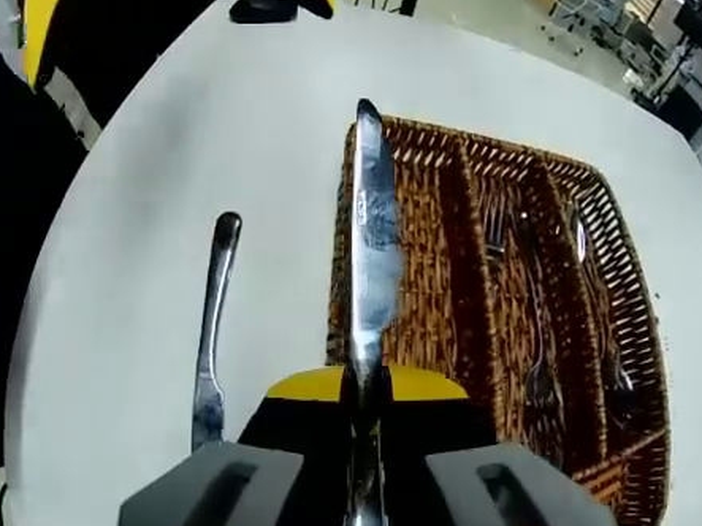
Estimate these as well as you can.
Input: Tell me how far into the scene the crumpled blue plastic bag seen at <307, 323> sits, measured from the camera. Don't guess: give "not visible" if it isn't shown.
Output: not visible
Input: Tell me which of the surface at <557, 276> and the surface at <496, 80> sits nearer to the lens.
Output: The surface at <557, 276>.
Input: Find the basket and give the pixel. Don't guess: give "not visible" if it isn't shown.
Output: <534, 320>
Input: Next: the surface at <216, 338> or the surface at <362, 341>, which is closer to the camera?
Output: The surface at <362, 341>.
